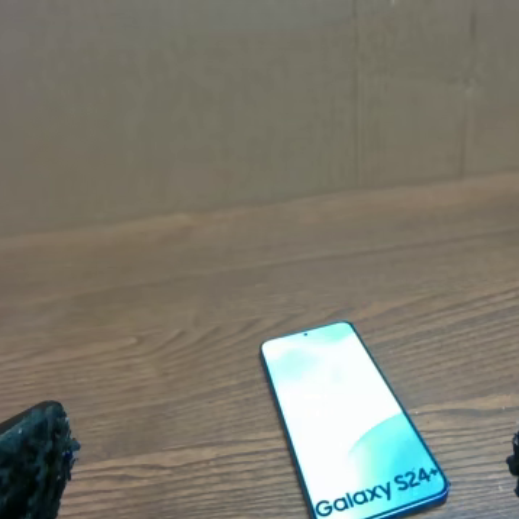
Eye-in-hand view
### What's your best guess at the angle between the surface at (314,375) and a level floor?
3 deg

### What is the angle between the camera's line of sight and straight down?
60 deg

